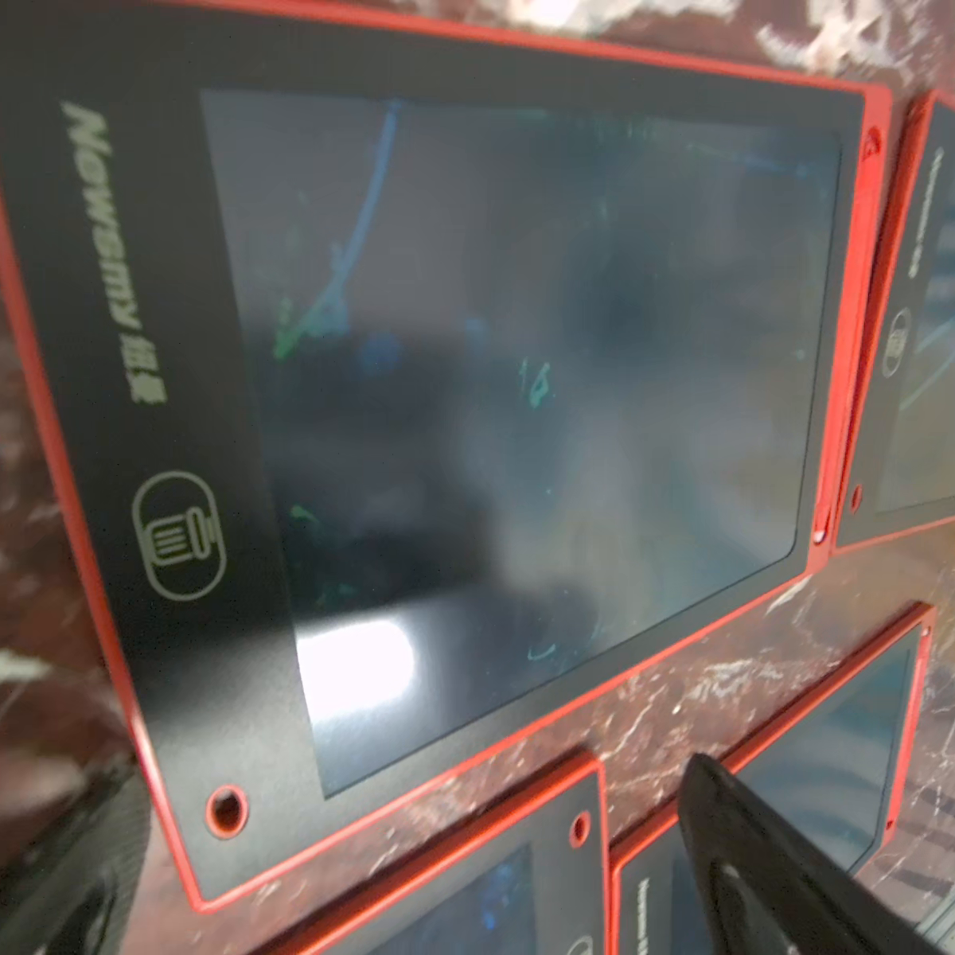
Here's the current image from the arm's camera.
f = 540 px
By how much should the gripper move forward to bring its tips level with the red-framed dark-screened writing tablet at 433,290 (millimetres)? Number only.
41

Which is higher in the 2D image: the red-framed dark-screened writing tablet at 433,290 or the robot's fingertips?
the red-framed dark-screened writing tablet at 433,290

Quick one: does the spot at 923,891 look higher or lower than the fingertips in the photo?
lower

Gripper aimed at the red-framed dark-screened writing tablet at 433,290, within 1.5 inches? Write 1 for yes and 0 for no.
0

